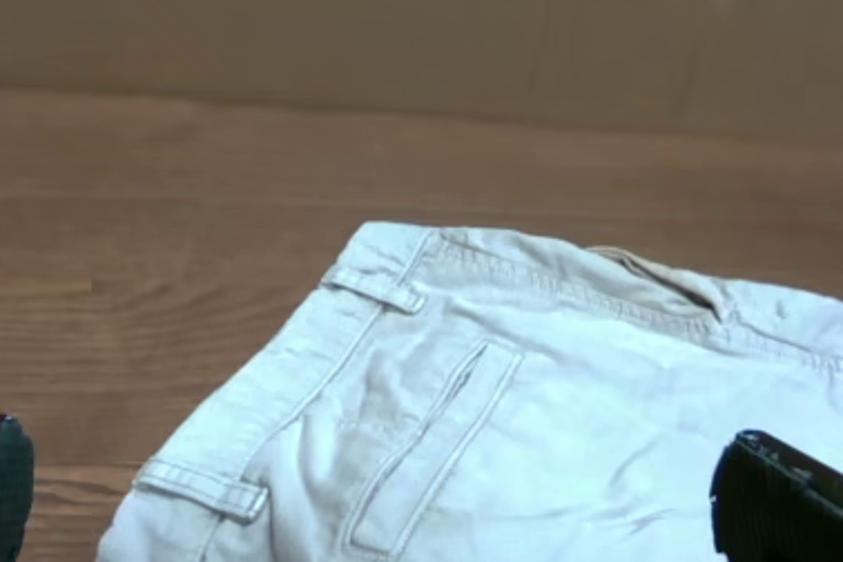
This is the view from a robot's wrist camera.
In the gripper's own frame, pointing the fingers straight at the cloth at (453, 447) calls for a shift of 3.1 cm to the right and 14.3 cm down.
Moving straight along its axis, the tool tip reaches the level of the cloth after 14.7 cm.
